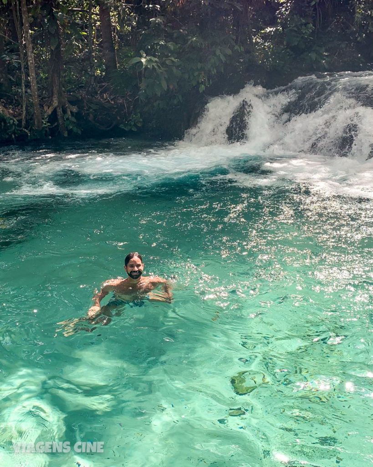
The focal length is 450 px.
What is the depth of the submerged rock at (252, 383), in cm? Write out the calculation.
Edges: (233, 391), (264, 374)
True size ≈ 30.0 cm
Apparent size = √((264 − 233)² + (391 − 374)²) = 35 px
Depth = focal length × true size ÷ apparent size = 450 × 30.0 ÷ 35 = 385.7 cm
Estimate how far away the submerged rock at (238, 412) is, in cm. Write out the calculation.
Edges: (228, 413), (246, 411)
True size ≈ 13.7 cm
Apparent size = √((246 − 228)² + (413 − 411)²) = 18 px
Depth = focal length × true size ÷ apparent size = 450 × 13.7 ÷ 18 = 342.5 cm
